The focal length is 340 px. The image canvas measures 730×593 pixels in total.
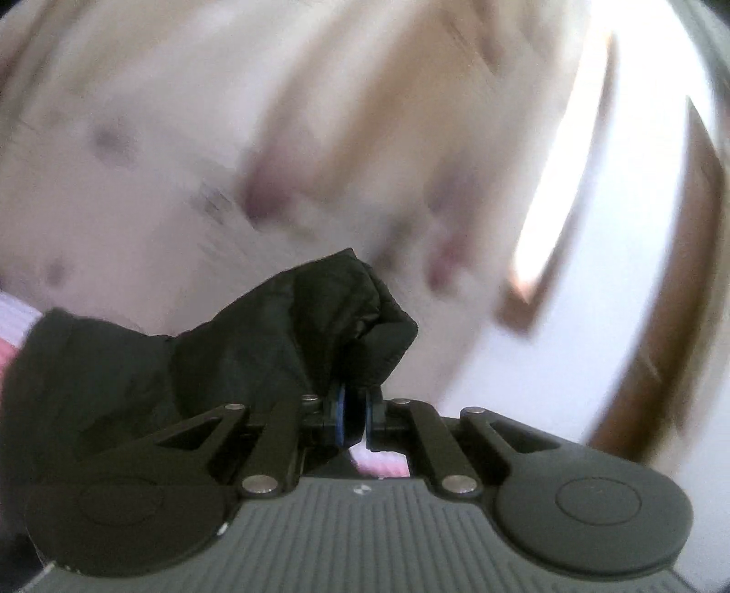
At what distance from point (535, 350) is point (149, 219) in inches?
30.57

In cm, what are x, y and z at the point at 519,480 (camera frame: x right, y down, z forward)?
(3.3, 3.6, 5.7)

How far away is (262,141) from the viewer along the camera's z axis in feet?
1.29

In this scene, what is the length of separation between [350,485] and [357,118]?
18.14 inches

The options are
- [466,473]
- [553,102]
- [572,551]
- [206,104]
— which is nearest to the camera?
[572,551]

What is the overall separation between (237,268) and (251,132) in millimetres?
197

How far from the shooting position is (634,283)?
2.376 ft

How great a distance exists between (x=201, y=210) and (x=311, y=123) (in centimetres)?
20.3

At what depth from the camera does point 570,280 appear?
2.149ft

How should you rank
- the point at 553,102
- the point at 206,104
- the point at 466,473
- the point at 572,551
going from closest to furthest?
the point at 572,551 < the point at 466,473 < the point at 206,104 < the point at 553,102

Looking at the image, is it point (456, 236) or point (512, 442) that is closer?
point (512, 442)

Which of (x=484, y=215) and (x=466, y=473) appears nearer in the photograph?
(x=466, y=473)

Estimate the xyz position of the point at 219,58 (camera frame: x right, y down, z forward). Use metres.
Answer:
(-0.213, -0.375, 0.389)

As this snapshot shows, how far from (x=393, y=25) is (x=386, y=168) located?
0.786ft

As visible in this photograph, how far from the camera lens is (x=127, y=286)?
1.477 ft

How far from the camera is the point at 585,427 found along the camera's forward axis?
31.66 inches

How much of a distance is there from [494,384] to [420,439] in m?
0.66

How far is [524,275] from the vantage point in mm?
606

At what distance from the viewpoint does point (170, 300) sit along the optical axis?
460mm

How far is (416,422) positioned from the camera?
0.09 m

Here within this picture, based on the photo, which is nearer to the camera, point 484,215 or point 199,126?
point 199,126

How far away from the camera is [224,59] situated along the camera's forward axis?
0.39 m

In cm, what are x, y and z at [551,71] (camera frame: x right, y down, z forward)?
(38.3, -45.9, 47.7)
